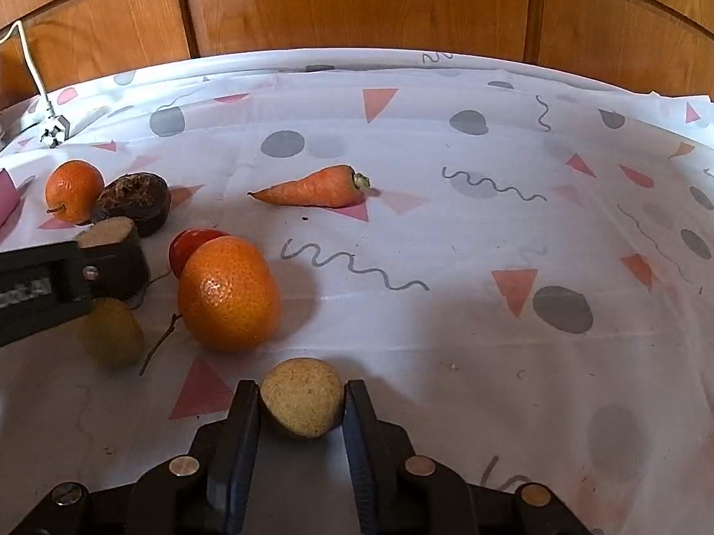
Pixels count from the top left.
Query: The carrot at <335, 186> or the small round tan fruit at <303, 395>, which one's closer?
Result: small round tan fruit
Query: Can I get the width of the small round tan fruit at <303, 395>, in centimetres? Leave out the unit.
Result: 2.3
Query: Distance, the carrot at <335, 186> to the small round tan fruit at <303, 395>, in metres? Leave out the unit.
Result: 0.119
